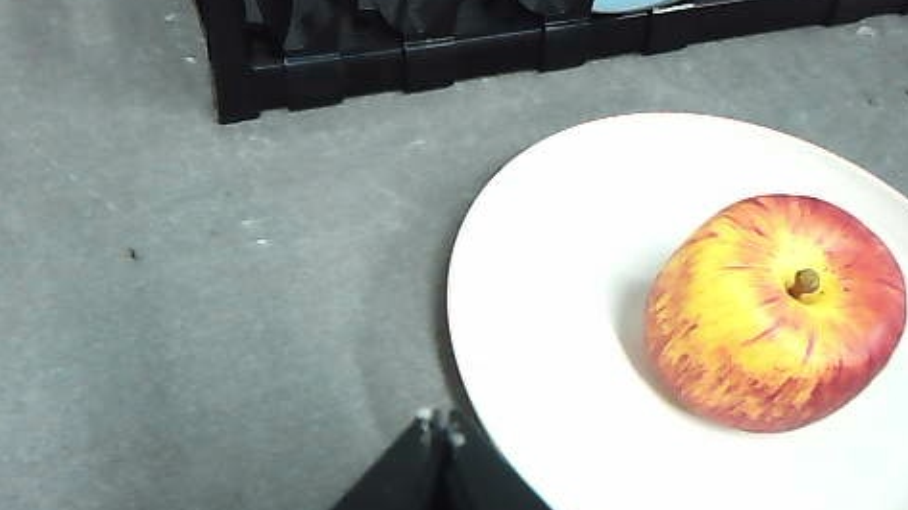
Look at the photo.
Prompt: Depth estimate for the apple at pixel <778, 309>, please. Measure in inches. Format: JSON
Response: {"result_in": 9.8}

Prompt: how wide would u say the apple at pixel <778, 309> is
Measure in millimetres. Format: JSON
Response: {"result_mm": 77}

